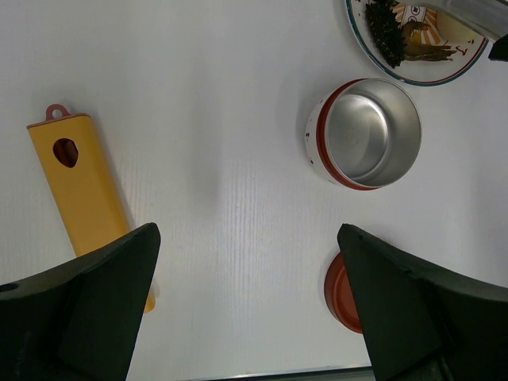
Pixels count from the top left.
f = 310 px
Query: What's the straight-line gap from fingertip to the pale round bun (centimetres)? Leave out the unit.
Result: 37.2
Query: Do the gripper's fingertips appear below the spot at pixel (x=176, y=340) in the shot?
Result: no
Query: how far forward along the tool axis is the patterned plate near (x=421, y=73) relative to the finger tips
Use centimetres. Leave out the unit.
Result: 26.2
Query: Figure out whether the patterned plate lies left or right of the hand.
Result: right
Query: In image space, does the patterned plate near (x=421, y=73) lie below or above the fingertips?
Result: above
